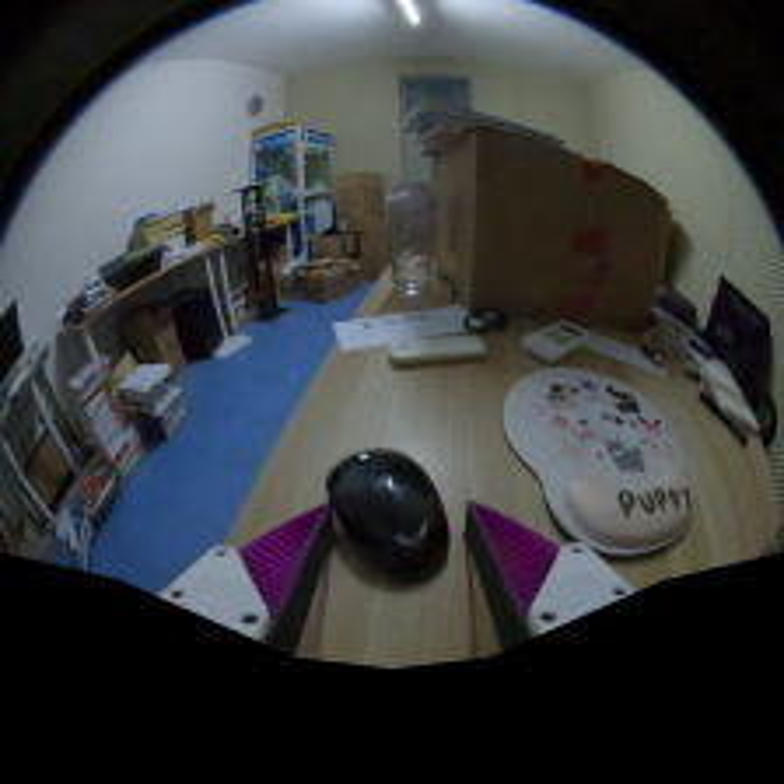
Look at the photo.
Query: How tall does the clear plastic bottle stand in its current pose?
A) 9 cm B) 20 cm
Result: B) 20 cm
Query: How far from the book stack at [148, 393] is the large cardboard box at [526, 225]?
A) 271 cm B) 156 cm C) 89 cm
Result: B) 156 cm
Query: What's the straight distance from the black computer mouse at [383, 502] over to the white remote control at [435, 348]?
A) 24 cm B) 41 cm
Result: A) 24 cm
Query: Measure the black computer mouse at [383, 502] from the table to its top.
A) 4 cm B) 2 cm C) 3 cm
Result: A) 4 cm
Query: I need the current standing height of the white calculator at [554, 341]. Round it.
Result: 2 cm
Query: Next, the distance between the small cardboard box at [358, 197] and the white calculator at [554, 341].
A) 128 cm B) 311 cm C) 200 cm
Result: B) 311 cm
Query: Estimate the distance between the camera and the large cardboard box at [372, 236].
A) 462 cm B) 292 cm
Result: B) 292 cm
